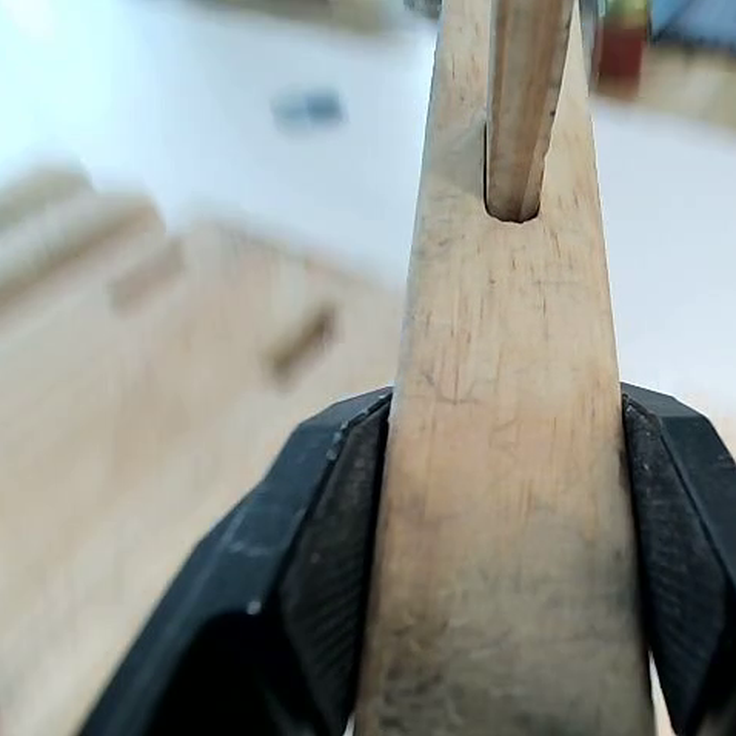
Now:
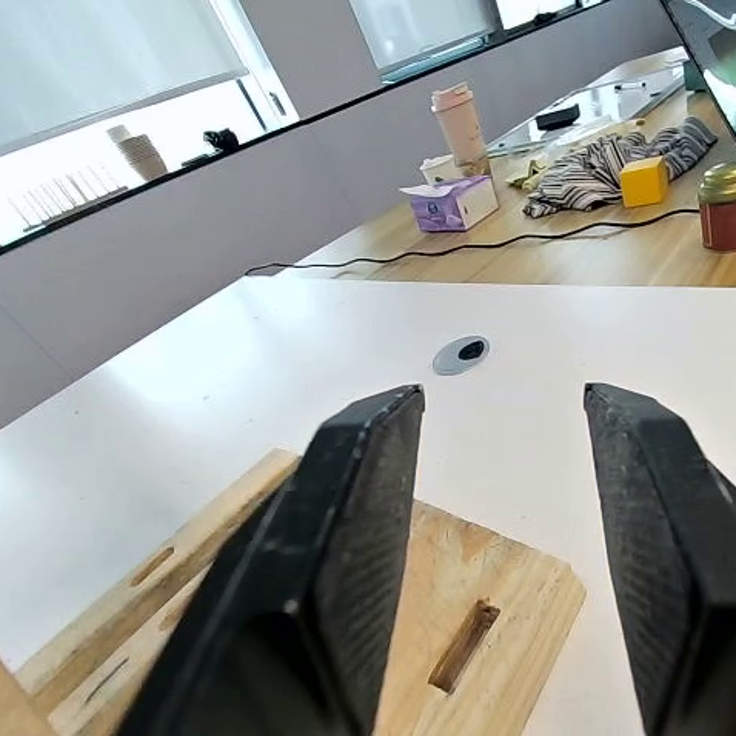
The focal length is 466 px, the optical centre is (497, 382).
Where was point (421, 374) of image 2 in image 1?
[255, 127]
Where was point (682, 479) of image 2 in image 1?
on the gripper
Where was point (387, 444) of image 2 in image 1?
on the gripper
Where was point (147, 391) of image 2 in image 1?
out of view
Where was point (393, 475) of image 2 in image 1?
on the gripper
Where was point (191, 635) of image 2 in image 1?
on the gripper
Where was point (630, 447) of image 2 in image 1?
on the gripper
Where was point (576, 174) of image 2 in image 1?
out of view
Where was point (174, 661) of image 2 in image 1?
on the gripper
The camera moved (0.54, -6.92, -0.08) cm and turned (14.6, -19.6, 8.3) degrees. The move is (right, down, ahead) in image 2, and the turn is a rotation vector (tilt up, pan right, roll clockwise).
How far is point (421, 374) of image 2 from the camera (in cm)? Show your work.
Same point in image 1: (255, 127)
Lens distortion: small
Corrected for the turn = (255, 127) rotated by (-14.6, 19.6, -8.3) degrees = (425, 303)
Disparity in y = 303 − 374 = -71 px
Pixels from centre = 303 − 382 = -79 px
Depth = (focal length × move down − pixels from centre × move ahead) ÷ disparity = (466 × (-6.92) − (-79) × (-0.08)) ÷ (-71) = (-3224.72 − 6.32) ÷ (-71) = -3231.04 ÷ (-71) = 45.5 cm
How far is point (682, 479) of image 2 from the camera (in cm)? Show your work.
Same point in image 1: it moves with the camera, so can't triangulate
Depth by eye ≈ 6.2 cm
